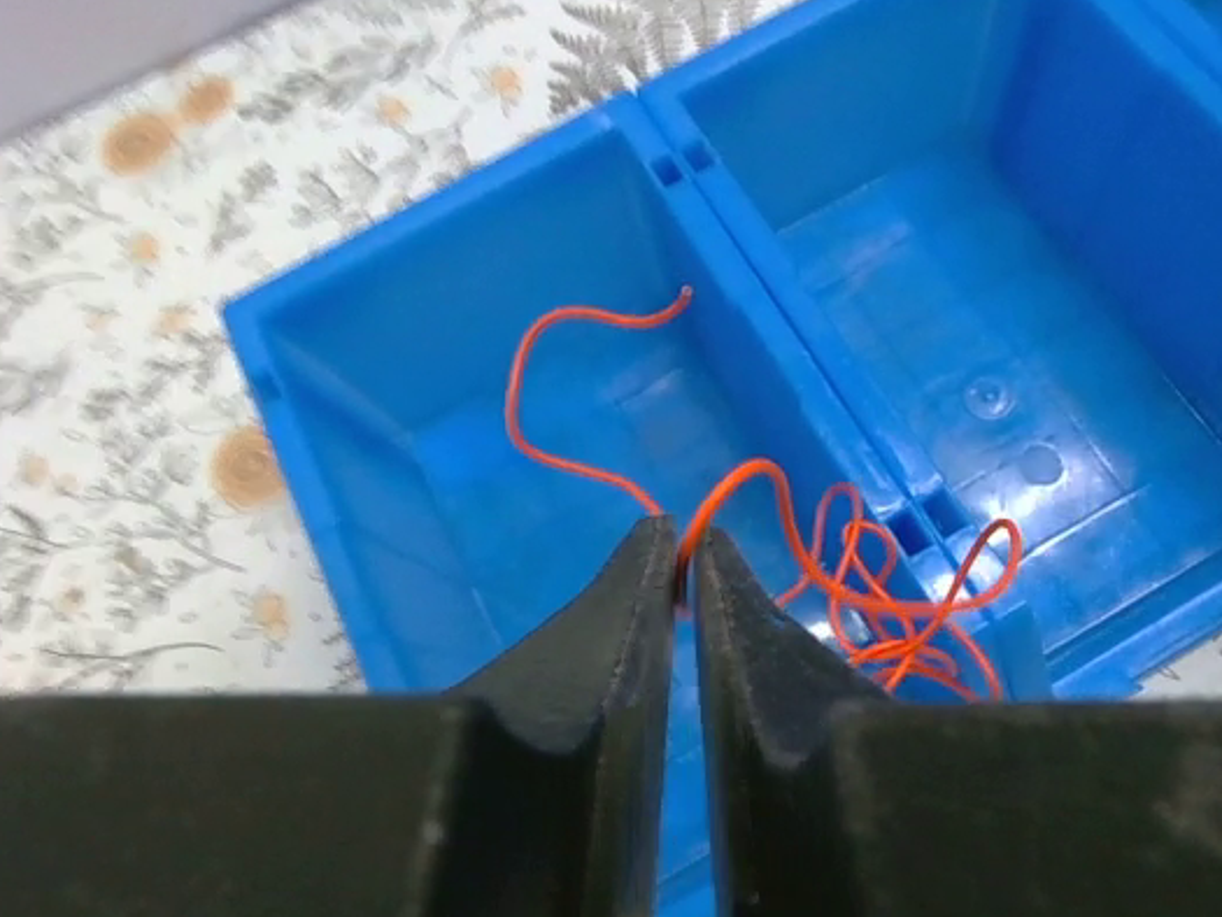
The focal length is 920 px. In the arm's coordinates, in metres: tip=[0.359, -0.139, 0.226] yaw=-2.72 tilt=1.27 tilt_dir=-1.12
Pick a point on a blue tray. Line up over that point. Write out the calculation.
Blue tray: pixel (1032, 252)
Spot straight below the gripper: (747, 692)
Offset right in the picture ≈ 0.123 m
Offset up in the picture ≈ 0.175 m
Picture right, in the arm's axes = (cos(yaw), sin(yaw)) = (cos(-2.72), sin(-2.72)) = (-0.912, -0.409)
Picture up, in the arm's axes = (-sin(yaw), cos(yaw)) = (0.409, -0.912)
Move = offset right × picture right + offset up × picture up = 0.123 × (-0.912, -0.409) + 0.175 × (0.409, -0.912) = (-0.041, -0.210) m
Target = tip + move = (0.359, -0.139) + (-0.041, -0.210) = (0.318, -0.349) m
Distance to move = √((-0.041)² + (-0.210)²) = 0.214 m
Lined up already (within 0.02 m)? 0.214 ≥ 0.02, so no
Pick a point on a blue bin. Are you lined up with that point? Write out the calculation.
Blue bin: pixel (1090, 308)
Spot straight below the gripper: (747, 692)
Offset right in the picture ≈ 0.143 m
Offset up in the picture ≈ 0.147 m
Picture right, in the arm's axes = (cos(yaw), sin(yaw)) = (cos(-2.72), sin(-2.72)) = (-0.912, -0.409)
Picture up, in the arm's axes = (-sin(yaw), cos(yaw)) = (0.409, -0.912)
Move = offset right × picture right + offset up × picture up = 0.143 × (-0.912, -0.409) + 0.147 × (0.409, -0.912) = (-0.070, -0.193) m
Target = tip + move = (0.359, -0.139) + (-0.070, -0.193) = (0.289, -0.332) m
Distance to move = √((-0.070)² + (-0.193)²) = 0.205 m
Lined up (within 0.02 m)? 0.205 ≥ 0.02, so no
